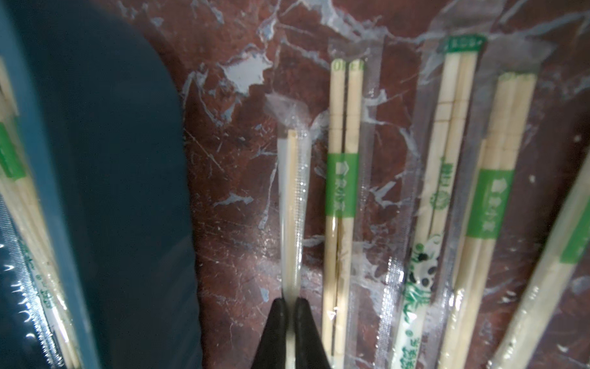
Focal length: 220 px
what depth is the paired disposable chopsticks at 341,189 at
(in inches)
3.8
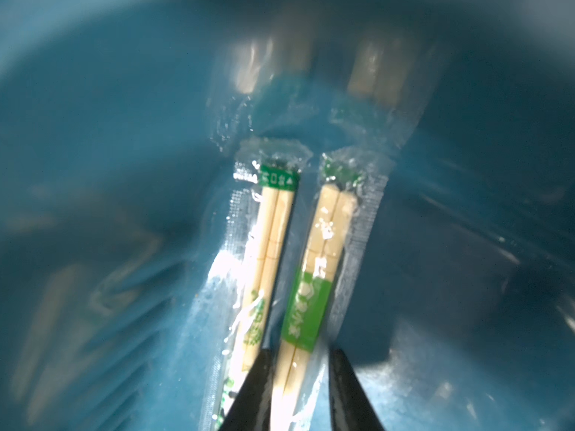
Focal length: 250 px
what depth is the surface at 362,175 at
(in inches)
3.1
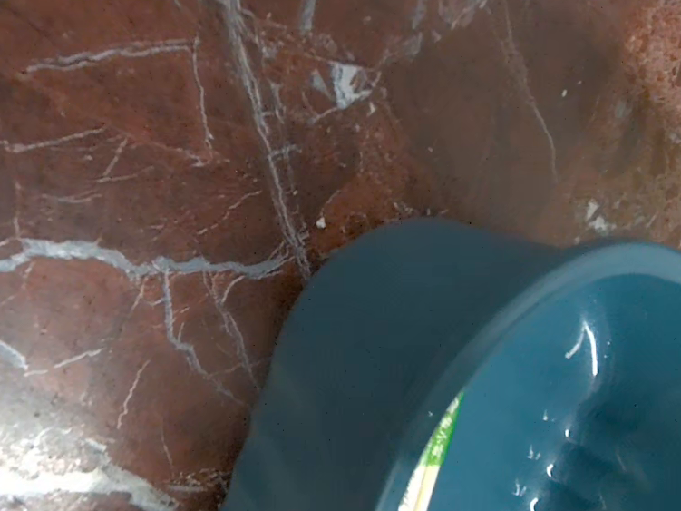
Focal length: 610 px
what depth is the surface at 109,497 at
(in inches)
5.8
